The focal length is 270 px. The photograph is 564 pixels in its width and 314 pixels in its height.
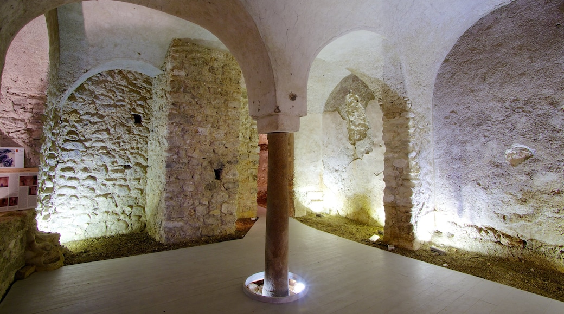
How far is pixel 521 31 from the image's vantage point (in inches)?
135

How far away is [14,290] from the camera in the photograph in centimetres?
250

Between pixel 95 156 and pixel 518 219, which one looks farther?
pixel 95 156

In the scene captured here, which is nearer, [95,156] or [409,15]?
[409,15]

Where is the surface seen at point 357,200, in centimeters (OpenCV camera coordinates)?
(164, 95, 584)

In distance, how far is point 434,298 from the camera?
2.54 meters

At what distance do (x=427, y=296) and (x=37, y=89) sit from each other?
4.60m

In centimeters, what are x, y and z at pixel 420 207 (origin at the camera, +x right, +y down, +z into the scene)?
(213, 77, 411)

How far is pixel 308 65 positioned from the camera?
2.85 m

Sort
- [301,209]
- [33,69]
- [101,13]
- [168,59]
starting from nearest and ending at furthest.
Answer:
1. [33,69]
2. [101,13]
3. [168,59]
4. [301,209]

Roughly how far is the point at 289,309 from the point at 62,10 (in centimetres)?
442

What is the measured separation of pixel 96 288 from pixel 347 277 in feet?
8.38

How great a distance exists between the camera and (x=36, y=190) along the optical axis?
2.91 metres

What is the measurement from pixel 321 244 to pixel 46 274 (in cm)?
341

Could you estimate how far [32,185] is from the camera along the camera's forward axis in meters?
2.87

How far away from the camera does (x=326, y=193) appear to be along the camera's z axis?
6.66 meters

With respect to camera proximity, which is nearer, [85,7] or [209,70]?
[85,7]

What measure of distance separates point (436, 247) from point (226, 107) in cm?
399

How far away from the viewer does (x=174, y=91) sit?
4051 millimetres

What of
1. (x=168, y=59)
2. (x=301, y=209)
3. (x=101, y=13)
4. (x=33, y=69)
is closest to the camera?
(x=33, y=69)

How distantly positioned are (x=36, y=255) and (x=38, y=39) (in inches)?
94.1

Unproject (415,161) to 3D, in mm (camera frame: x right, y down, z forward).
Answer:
(2053, 62, 4102)

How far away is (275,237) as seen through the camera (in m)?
2.63
